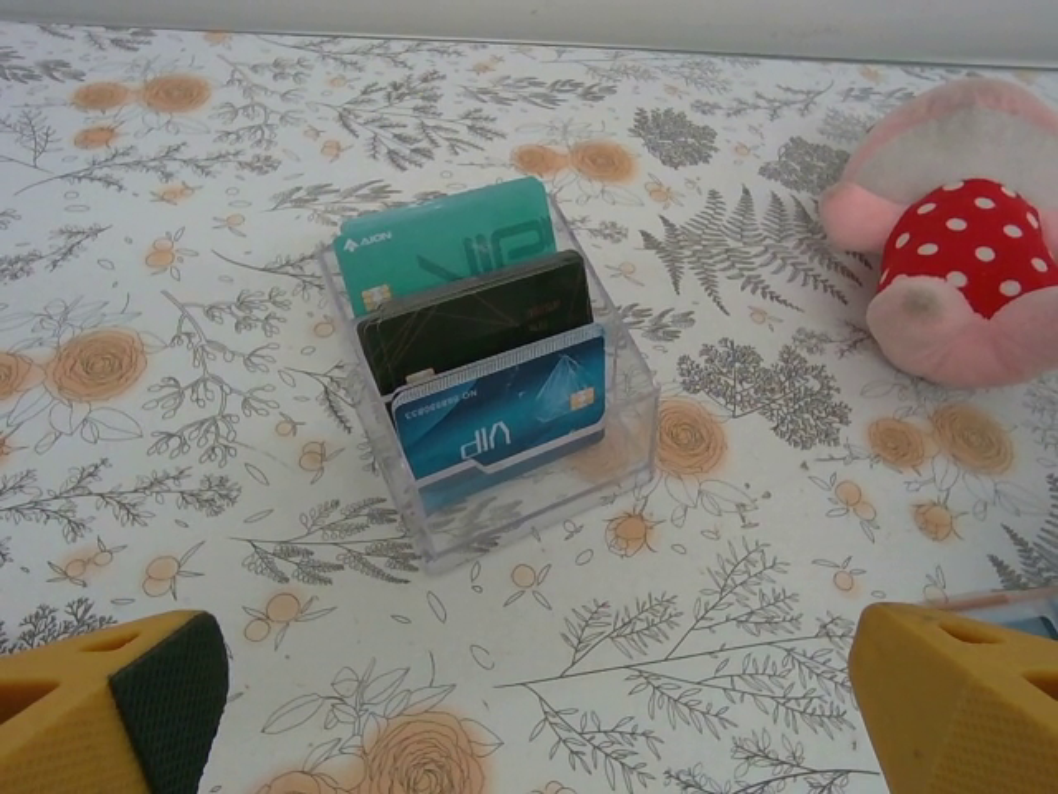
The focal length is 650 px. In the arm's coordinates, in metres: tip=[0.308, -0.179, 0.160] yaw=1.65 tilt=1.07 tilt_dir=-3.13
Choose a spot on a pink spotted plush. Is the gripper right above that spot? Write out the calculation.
Pink spotted plush: at (951, 248)
Where the gripper would land: (481, 764)
Error right in the image ≈ 0.208 m
Error up in the image ≈ 0.205 m
Image right, in the arm's axes = (cos(yaw), sin(yaw)) = (cos(1.65), sin(1.65)) = (-0.079, 0.997)
Image up, in the arm's axes = (-sin(yaw), cos(yaw)) = (-0.997, -0.079)
Move = error right · image right + error up · image up = 0.208 · (-0.079, 0.997) + 0.205 · (-0.997, -0.079) = (-0.221, 0.191) m
Goal = tip + move = (0.308, -0.179) + (-0.221, 0.191) = (0.087, 0.012) m
Distance to move = √((-0.221)² + 0.191²) = 0.292 m
Lined up (within 0.02 m)? 0.292 ≥ 0.02, so no
